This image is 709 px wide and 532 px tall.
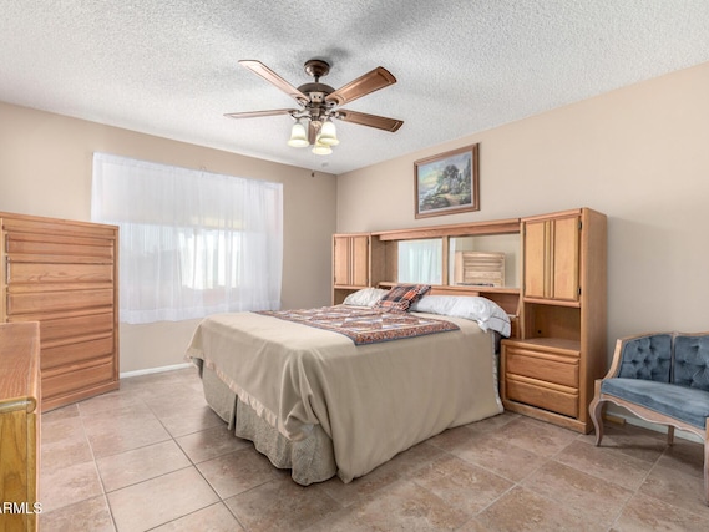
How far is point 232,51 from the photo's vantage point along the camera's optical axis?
8.55 feet

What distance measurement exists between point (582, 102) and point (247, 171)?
4010 mm

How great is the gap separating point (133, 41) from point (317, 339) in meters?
2.40

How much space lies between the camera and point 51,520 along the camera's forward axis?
1.84 metres

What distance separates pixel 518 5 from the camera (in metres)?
2.13

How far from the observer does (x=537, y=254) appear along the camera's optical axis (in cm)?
326

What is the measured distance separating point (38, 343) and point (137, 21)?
6.70ft

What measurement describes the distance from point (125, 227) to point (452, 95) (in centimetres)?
375

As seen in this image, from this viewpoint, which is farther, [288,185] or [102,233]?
[288,185]

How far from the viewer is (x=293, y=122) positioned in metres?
3.90

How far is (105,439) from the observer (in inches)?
107

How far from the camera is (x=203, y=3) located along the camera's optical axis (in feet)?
6.99

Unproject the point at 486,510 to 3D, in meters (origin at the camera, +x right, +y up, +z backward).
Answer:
(0.71, -1.31, -1.97)

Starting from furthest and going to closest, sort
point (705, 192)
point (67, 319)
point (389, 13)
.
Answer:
point (67, 319) > point (705, 192) > point (389, 13)

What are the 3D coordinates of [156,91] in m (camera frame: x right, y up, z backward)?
(-1.76, 1.55, -3.23)

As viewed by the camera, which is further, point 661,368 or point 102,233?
point 102,233

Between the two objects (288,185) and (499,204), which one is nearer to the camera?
(499,204)

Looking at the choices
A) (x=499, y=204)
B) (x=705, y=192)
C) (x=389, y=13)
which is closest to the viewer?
(x=389, y=13)

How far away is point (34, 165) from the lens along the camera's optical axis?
3624 mm

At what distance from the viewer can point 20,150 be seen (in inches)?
140

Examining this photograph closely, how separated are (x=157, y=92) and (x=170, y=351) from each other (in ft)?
9.65

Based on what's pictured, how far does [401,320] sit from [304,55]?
2225mm

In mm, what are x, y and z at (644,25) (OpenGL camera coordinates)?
(1829, 1517, -2307)
